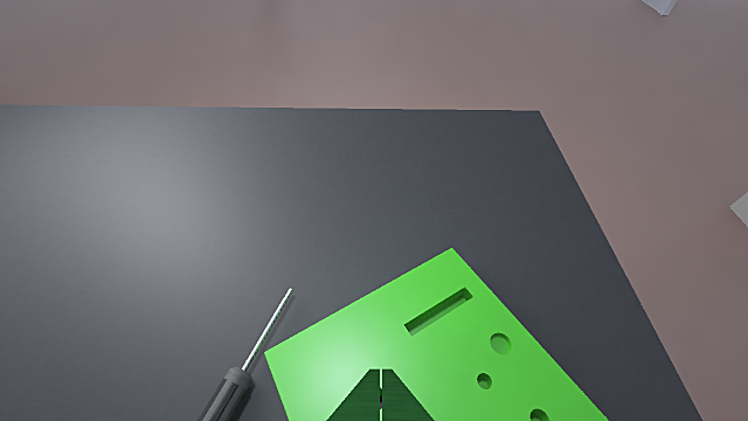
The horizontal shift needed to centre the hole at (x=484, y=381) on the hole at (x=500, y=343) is 31 millimeters.
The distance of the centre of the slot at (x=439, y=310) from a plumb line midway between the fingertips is 86 millimeters.
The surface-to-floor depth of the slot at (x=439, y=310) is 15 millimeters.
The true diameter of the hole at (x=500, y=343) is 16 millimeters.
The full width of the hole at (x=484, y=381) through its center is 10 millimeters.
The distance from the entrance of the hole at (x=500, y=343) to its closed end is 6 millimeters.
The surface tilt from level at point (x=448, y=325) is 0 degrees.
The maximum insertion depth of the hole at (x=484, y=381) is 12 millimeters.
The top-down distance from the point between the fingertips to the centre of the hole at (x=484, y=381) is 76 millimeters.
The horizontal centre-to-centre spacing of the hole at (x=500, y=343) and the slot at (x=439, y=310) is 50 millimeters.
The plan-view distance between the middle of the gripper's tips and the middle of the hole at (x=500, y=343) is 102 millimeters.
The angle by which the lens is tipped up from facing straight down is 40 degrees.
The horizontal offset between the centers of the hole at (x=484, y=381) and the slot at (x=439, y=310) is 57 millimeters.
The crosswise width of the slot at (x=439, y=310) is 11 millimeters.
